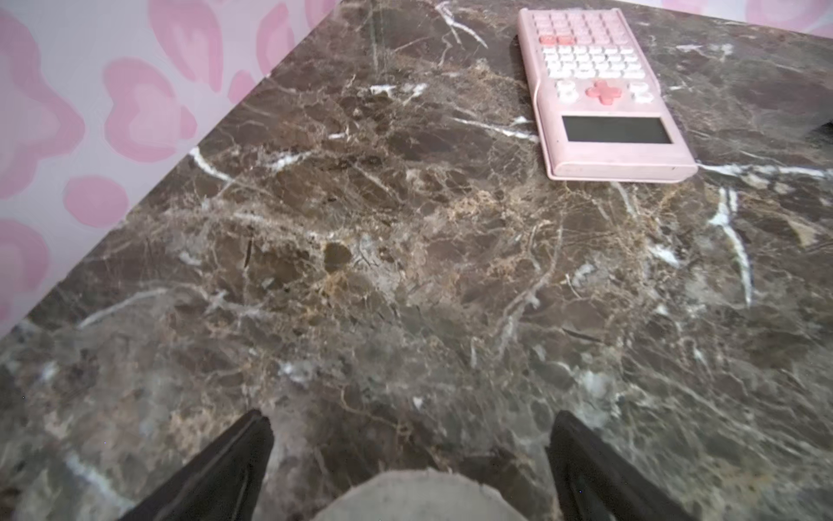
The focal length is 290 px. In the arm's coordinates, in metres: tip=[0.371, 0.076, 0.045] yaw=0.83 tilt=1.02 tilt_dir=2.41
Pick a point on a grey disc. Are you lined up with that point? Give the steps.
Grey disc: at (419, 496)
Where the gripper would land if it went straight down: (411, 429)
Error right in the image: about 0.003 m
Error up in the image: about -0.021 m
Image right, in the arm's axes = (cos(yaw), sin(yaw)) = (cos(0.83), sin(0.83)) = (0.675, 0.738)
Image up, in the arm's axes = (-sin(yaw), cos(yaw)) = (-0.738, 0.675)
Move = error right * image right + error up * image up = 0.003 * (0.675, 0.738) + (-0.021) * (-0.738, 0.675) = (0.018, -0.012) m
New position = tip + move = (0.371, 0.076) + (0.018, -0.012) = (0.389, 0.064) m
Distance to move = sqrt(0.018^2 + (-0.012)^2) = 0.022 m
Lined up (within 0.02 m)? 0.022 >= 0.02, so no
